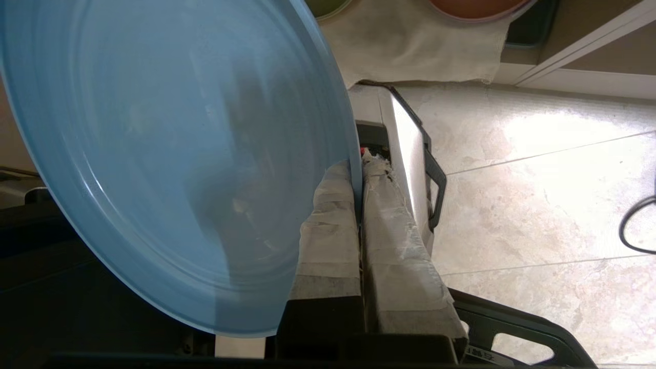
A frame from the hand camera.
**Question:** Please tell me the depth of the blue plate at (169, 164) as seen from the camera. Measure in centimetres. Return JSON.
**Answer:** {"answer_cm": 18.6}

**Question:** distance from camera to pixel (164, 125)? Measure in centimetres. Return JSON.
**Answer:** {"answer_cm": 17.6}

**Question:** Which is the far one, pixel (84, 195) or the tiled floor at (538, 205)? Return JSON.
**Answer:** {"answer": "tiled floor at (538, 205)"}

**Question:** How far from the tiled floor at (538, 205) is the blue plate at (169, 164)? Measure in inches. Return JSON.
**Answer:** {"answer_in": 41.1}

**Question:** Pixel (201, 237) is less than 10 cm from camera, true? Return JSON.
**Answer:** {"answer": false}

